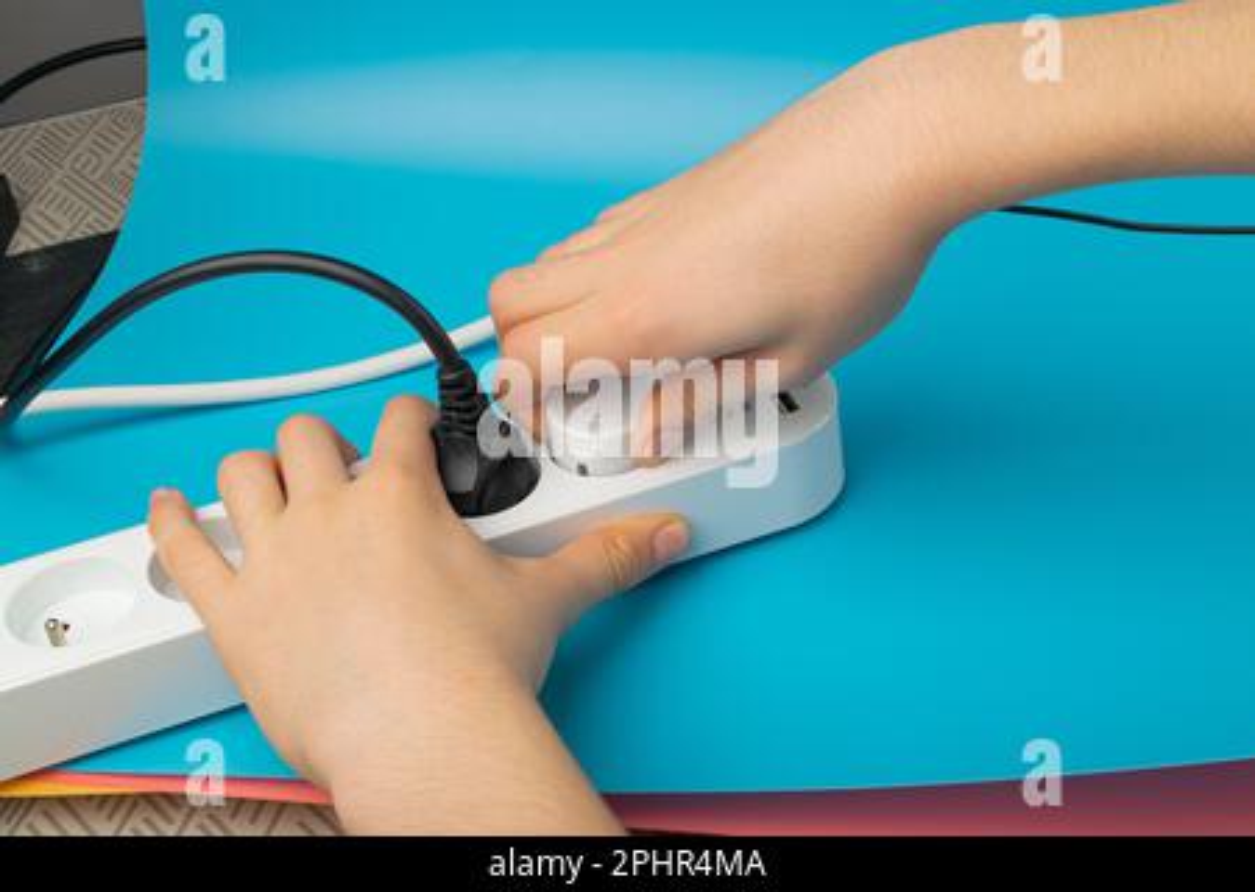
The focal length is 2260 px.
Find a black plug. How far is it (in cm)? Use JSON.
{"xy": [478, 450], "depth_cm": 77.3}
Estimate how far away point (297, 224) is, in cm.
102.8
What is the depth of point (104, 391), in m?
0.904
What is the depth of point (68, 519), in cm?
87.8
